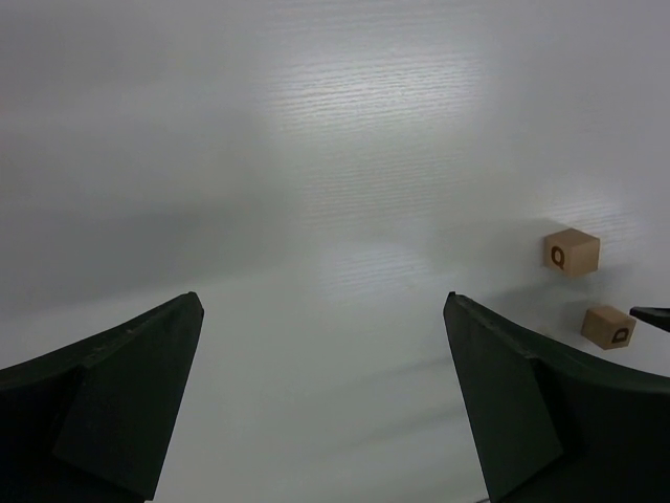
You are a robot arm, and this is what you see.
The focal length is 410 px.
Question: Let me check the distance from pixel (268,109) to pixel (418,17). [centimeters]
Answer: ~11 cm.

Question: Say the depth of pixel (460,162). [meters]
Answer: ~0.31 m.

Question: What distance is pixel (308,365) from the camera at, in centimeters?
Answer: ~34 cm.

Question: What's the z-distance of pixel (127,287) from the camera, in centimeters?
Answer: ~27 cm.

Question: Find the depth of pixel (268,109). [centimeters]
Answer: ~25 cm.

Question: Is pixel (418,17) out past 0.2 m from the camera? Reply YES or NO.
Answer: YES.

